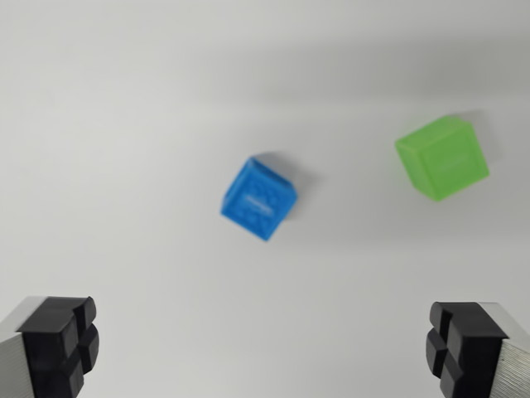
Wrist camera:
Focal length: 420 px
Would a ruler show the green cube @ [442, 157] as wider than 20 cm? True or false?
False
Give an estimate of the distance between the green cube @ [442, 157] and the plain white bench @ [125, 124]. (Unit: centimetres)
Approximately 30.1 cm.
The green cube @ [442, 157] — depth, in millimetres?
378 mm.
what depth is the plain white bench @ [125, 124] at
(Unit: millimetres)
Estimated at 413 mm.
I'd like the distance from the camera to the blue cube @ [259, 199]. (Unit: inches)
That's 15.2 in.
